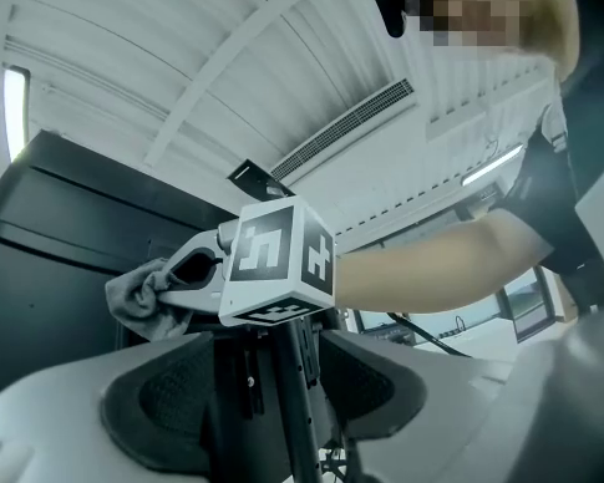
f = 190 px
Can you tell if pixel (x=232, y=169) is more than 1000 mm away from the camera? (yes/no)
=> Yes
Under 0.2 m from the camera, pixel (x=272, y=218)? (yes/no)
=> Yes
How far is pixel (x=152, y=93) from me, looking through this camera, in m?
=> 0.894 m
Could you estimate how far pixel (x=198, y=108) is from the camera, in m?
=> 1.151 m
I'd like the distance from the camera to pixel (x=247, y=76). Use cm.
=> 106.8 cm
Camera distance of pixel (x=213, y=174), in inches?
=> 70.4 in
